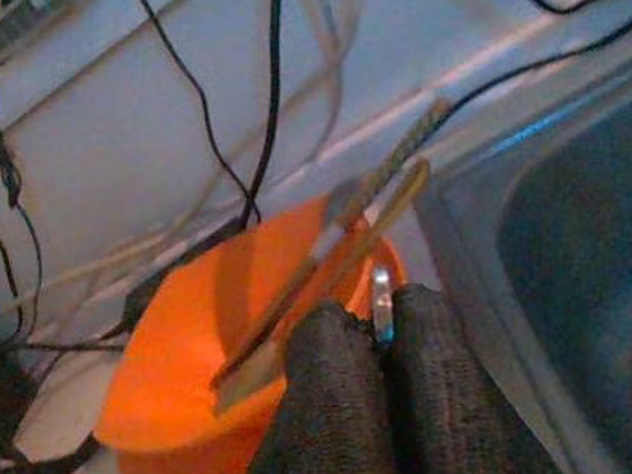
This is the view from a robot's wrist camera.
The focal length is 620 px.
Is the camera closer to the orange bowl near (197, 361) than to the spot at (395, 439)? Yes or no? No.
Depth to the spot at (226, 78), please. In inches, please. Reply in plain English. The estimated depth of the spot at (226, 78) from the camera is 18.3 inches.
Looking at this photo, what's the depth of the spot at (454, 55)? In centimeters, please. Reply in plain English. The spot at (454, 55) is at a depth of 48.1 centimeters.
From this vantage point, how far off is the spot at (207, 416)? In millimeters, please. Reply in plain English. The distance between the lens and the spot at (207, 416) is 357 millimeters.
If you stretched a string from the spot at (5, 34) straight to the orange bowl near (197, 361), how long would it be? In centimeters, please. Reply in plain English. The straight-line distance between the spot at (5, 34) and the orange bowl near (197, 361) is 24.8 centimeters.
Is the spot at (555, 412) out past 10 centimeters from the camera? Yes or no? Yes.
